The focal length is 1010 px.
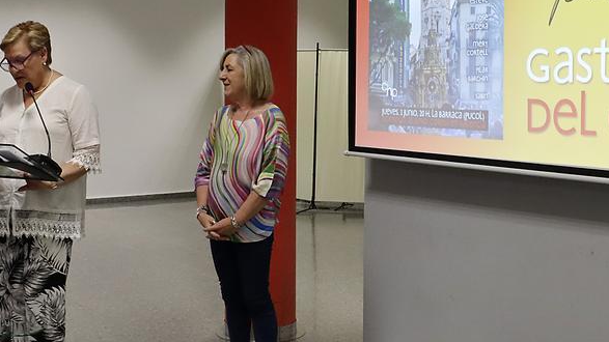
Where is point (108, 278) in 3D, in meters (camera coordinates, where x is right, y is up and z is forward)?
(-1.36, -0.74, 7.13)

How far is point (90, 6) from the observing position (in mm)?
10893

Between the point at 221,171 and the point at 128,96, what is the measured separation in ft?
23.3

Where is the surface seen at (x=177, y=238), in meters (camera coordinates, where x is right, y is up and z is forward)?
(-1.08, -0.58, 8.77)

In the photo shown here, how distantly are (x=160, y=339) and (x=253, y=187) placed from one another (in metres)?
1.66

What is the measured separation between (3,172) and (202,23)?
789cm

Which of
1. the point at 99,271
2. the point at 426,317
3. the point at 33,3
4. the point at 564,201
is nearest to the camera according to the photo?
the point at 564,201

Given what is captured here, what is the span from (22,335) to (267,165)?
1.23 meters

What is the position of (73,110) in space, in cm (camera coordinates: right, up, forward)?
(-95, 25, 419)

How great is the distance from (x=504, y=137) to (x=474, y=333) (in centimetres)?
89

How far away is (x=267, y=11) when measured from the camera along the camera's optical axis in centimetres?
521

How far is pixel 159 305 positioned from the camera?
629cm

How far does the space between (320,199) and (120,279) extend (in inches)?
147

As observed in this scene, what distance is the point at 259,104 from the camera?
4360mm

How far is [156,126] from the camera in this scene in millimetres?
11395

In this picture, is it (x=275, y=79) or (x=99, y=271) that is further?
(x=99, y=271)

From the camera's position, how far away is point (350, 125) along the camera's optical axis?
4.73 m

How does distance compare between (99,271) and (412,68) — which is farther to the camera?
(99,271)

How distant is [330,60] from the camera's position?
10.6 metres

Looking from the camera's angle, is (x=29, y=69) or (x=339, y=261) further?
(x=339, y=261)

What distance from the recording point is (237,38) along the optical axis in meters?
5.26

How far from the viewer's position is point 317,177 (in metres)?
10.5

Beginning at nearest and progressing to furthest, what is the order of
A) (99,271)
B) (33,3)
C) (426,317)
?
(426,317)
(99,271)
(33,3)
